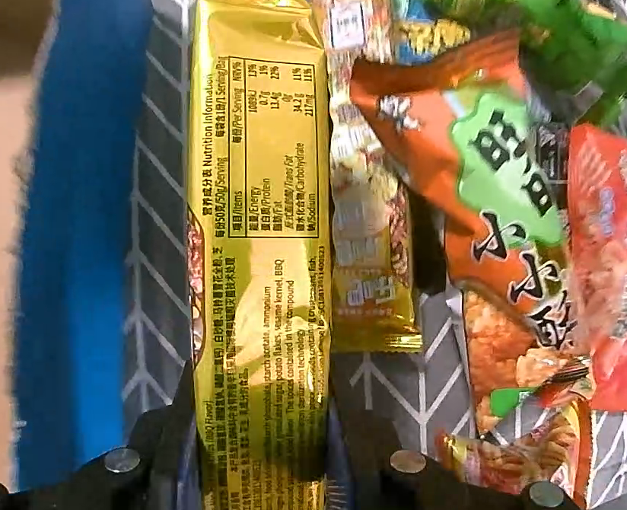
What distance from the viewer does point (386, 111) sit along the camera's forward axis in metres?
0.156

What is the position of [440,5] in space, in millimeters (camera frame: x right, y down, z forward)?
(72, -133, 221)

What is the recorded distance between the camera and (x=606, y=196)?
0.195 m

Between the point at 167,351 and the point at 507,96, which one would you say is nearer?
the point at 507,96

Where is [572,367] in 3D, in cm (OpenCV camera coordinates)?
(12.7, 5.4, 19.8)

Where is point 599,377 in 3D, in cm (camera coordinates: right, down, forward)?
(15.1, 6.3, 20.6)

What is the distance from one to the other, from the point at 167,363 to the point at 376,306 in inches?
3.98

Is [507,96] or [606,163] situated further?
[606,163]

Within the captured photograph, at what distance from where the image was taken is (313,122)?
95mm

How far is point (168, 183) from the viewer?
0.221m

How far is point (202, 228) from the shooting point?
8.9 centimetres

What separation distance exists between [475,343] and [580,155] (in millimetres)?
113

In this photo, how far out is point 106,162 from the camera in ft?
0.571

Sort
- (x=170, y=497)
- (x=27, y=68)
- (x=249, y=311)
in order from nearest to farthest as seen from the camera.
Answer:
(x=170, y=497)
(x=249, y=311)
(x=27, y=68)

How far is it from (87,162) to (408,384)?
0.568 ft

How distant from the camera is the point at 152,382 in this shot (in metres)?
0.207

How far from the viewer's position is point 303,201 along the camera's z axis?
9.4 centimetres

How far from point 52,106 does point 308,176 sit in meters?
0.083

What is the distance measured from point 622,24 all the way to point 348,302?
0.204m

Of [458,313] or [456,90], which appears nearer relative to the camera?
[456,90]

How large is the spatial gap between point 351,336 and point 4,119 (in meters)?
0.221

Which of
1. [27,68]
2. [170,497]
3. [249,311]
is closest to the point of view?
[170,497]

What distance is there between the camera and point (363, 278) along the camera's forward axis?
7.58 inches
